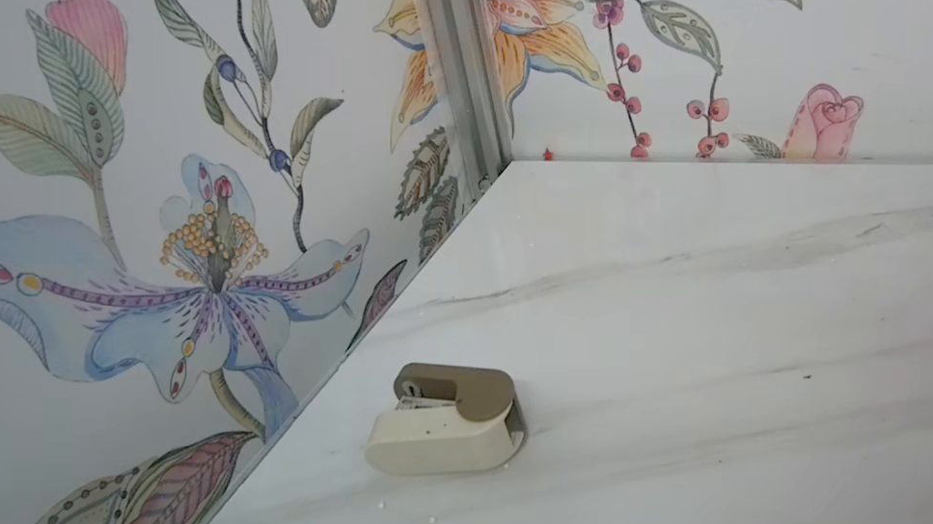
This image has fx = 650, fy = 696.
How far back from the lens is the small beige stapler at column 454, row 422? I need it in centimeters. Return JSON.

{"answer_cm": 27.2}

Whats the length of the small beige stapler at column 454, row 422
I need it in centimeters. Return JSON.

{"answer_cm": 6.3}

